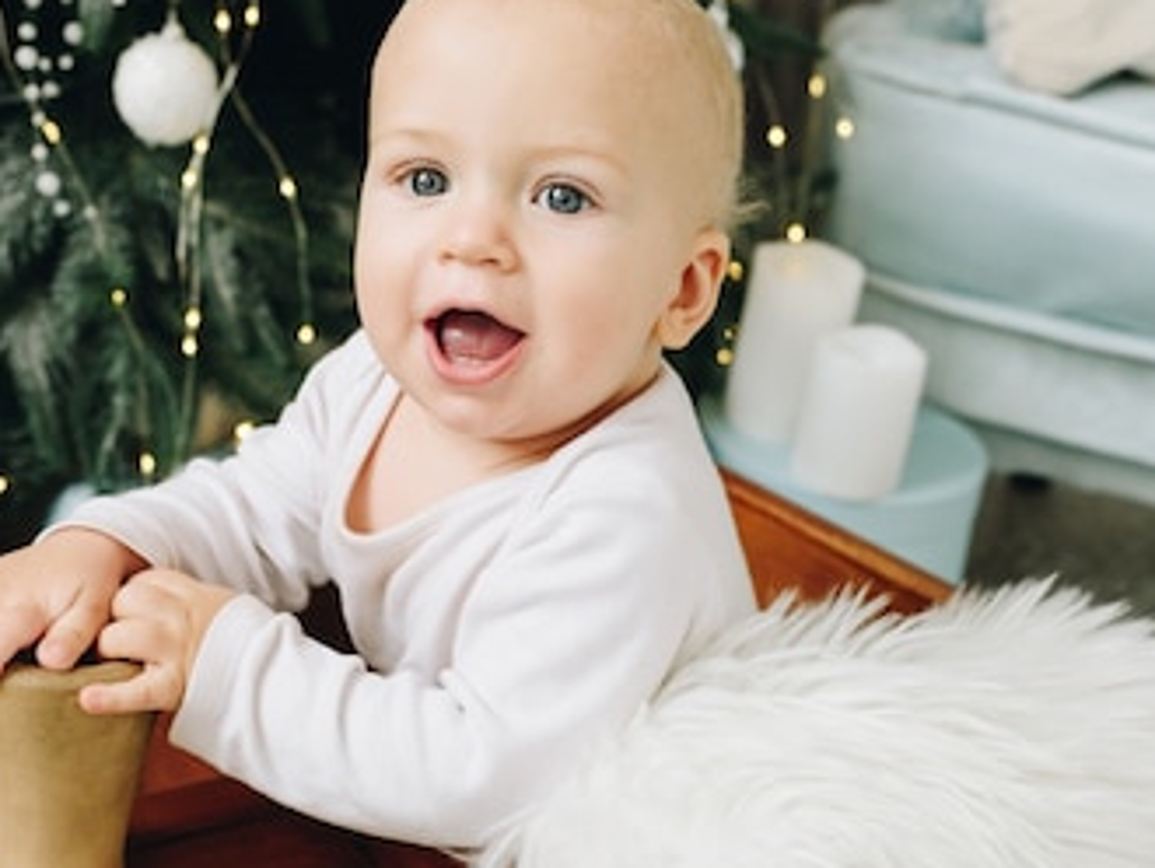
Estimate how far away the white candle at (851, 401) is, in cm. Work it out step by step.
Edges: (877, 324), (836, 501)
Real span ≈ 13.1 cm
Span in the image = √((877 - 836)² + (501 - 324)²) = 182 px
Focal length ≈ 1850 px
Depth = focal length × real span / span in the image = 1850 × 13.1 / 182 = 133.2 cm
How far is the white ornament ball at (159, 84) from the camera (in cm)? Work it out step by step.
Edges: (135, 39), (195, 140)
Real span ≈ 7.0 cm
Span in the image = √((195 - 135)² + (140 - 39)²) = 117 px
Depth = focal length × real span / span in the image = 1850 × 7.0 / 117 = 110.7 cm
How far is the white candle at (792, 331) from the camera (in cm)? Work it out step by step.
Edges: (814, 240), (772, 448)
Real span ≈ 16.1 cm
Span in the image = √((814 - 772)² + (448 - 240)²) = 212 px
Depth = focal length × real span / span in the image = 1850 × 16.1 / 212 = 140.5 cm
